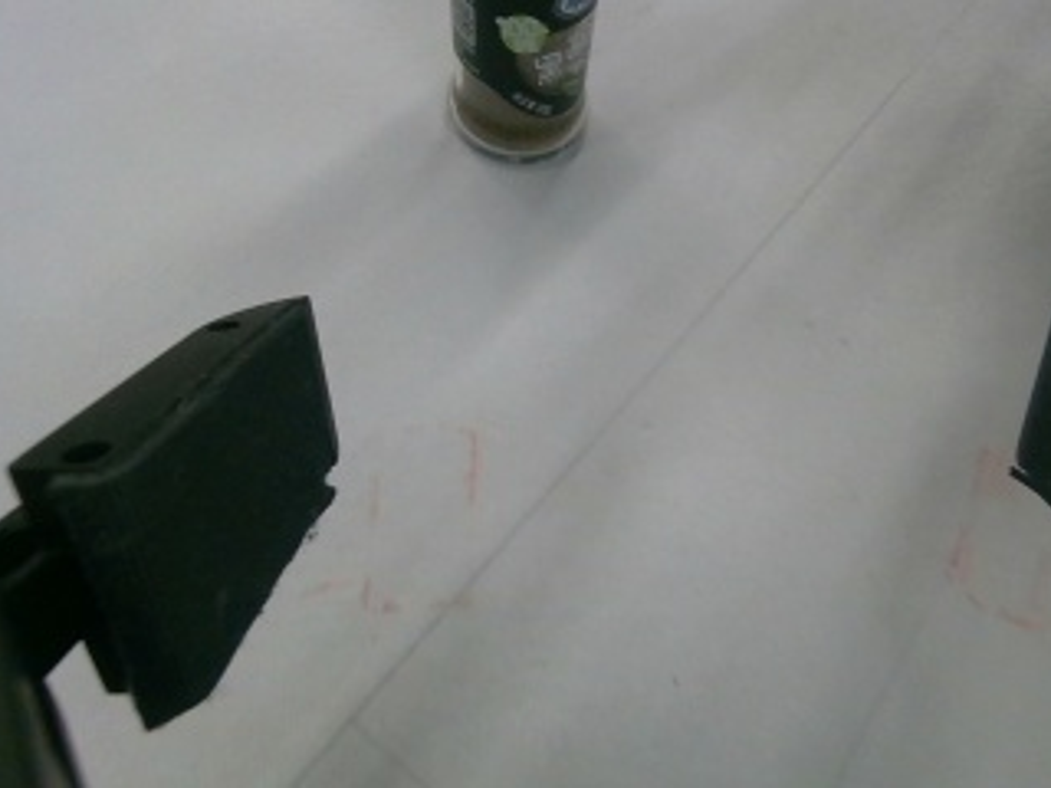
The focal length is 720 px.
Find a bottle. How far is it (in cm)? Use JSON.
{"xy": [520, 37], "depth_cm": 17.3}
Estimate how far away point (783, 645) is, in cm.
16.8
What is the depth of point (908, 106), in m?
0.25
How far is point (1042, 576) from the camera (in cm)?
18.7
